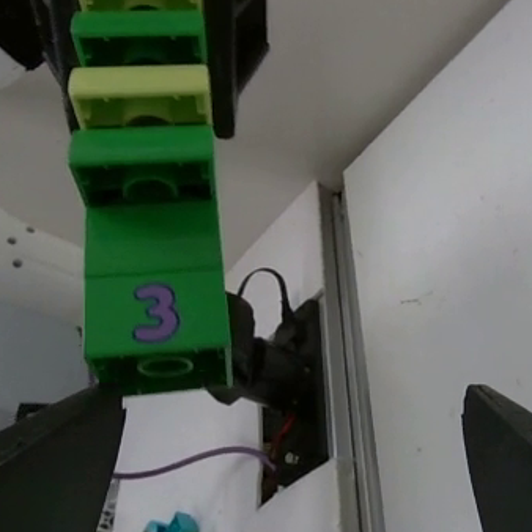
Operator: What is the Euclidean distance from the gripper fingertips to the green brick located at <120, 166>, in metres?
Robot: 0.065 m
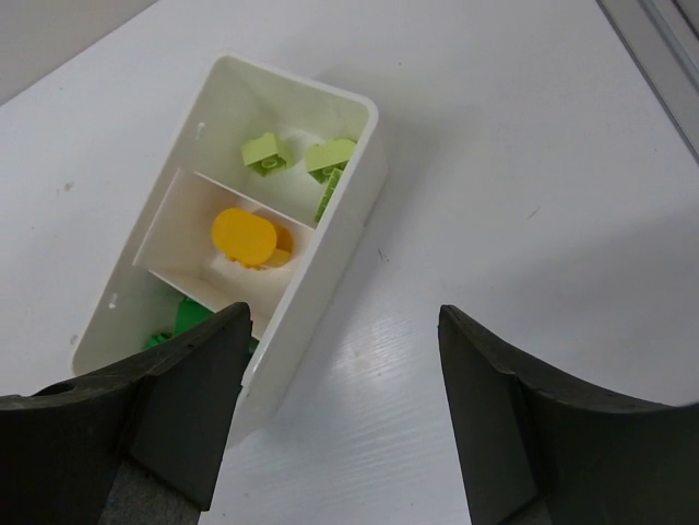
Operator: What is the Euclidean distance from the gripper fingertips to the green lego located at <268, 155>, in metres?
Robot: 0.239 m
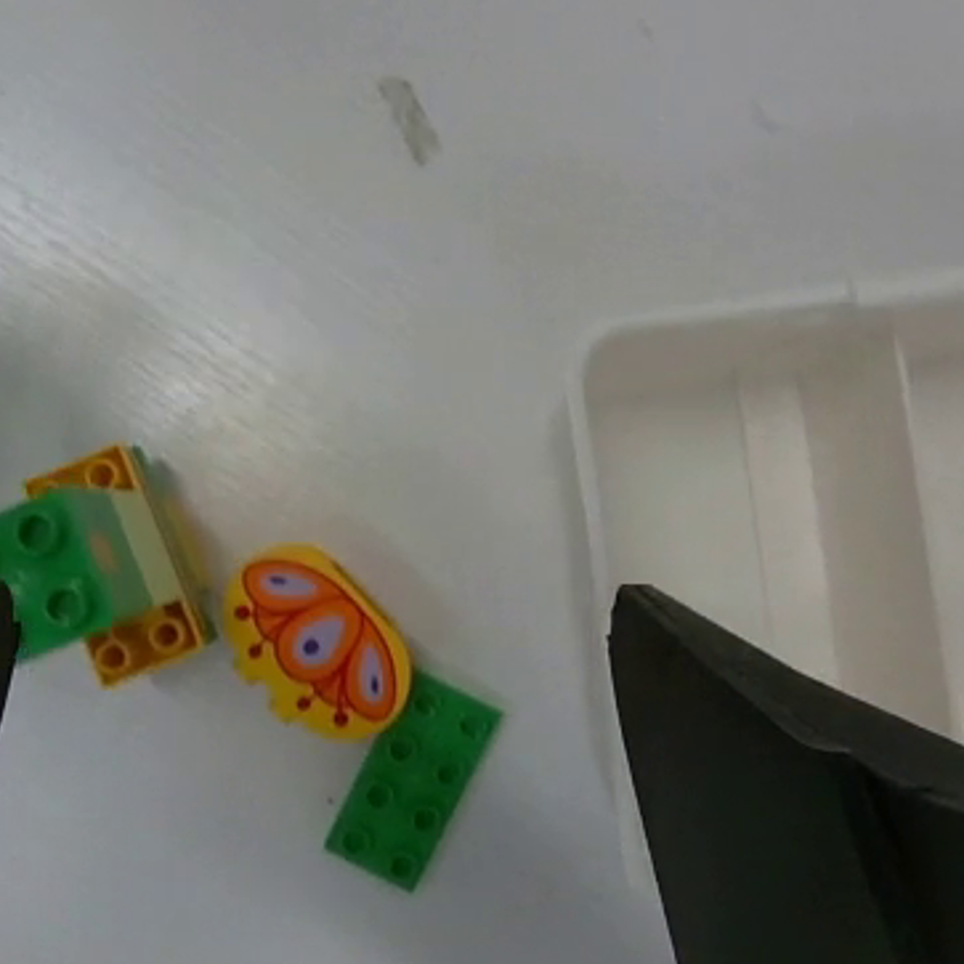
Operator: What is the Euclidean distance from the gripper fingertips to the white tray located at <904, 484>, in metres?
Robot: 0.202 m
